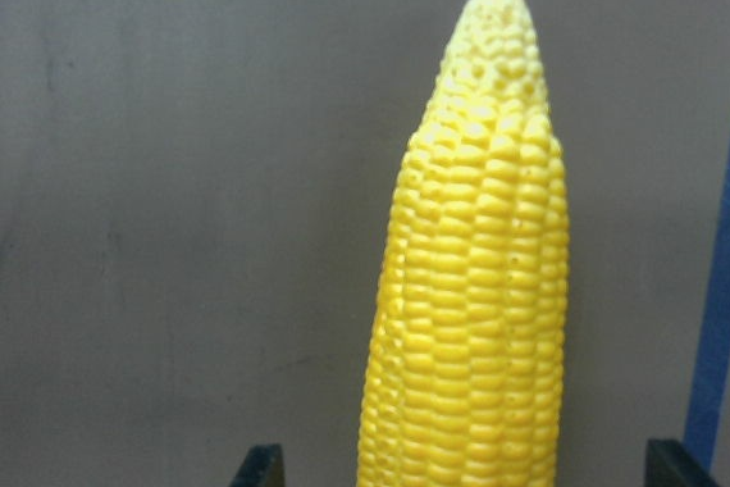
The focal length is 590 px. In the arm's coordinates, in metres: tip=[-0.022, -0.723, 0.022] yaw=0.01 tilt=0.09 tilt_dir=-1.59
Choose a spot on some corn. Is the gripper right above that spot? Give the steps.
Corn: pixel (465, 365)
Spot straight below the gripper: (459, 455)
Error right in the picture ≈ -0.001 m
Error up in the picture ≈ 0.037 m
Picture right, in the arm's axes = (cos(yaw), sin(yaw)) = (cos(0.01), sin(0.01)) = (1.000, 0.010)
Picture up, in the arm's axes = (-sin(yaw), cos(yaw)) = (-0.010, 1.000)
Move = error right · picture right + error up · picture up = -0.001 · (1.000, 0.010) + 0.037 · (-0.010, 1.000) = (-0.001, 0.037) m
Goal = tip + move = (-0.022, -0.723) + (-0.001, 0.037) = (-0.023, -0.686) m
Length of the move = √((-0.001)² + 0.037²) = 0.037 m
Lined up (within 0.02 m)? 0.037 ≥ 0.02, so no
